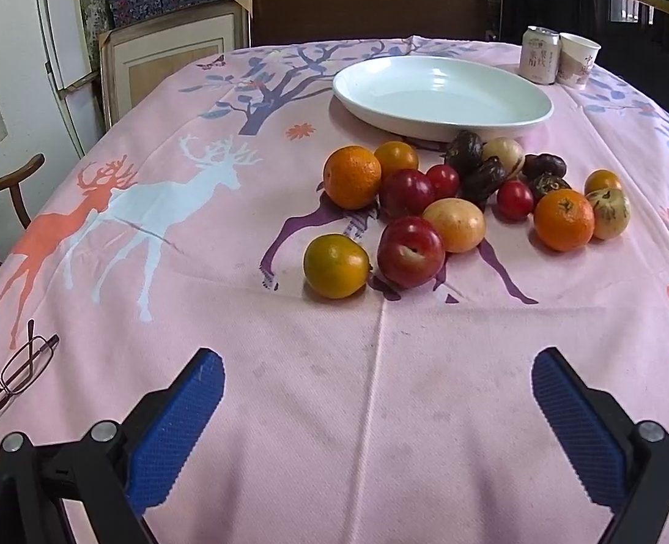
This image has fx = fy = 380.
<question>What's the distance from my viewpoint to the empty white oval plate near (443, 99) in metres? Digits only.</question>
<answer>0.414</answer>
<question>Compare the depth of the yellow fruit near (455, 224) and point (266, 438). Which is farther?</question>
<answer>yellow fruit near (455, 224)</answer>
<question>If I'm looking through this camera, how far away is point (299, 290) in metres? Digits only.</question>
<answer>0.232</answer>
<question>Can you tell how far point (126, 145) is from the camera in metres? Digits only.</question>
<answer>0.384</answer>
